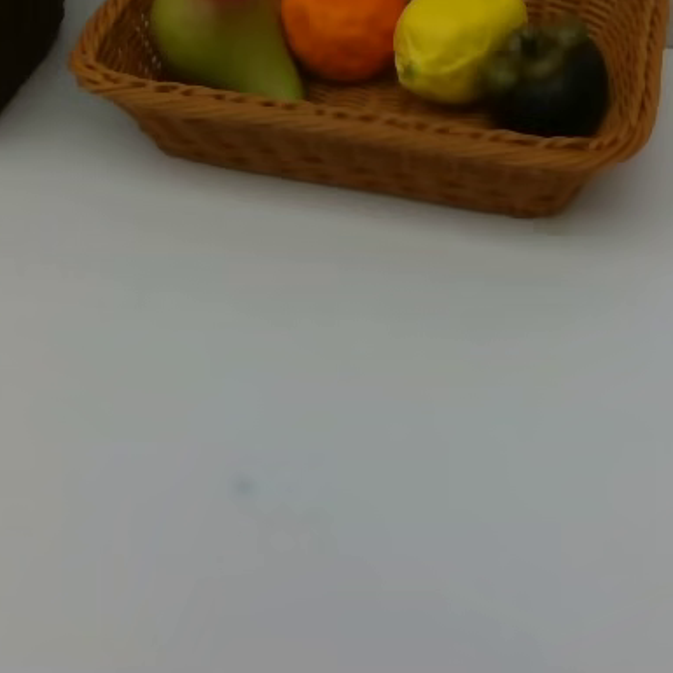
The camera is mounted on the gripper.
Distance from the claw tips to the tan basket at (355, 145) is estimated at 16 in.
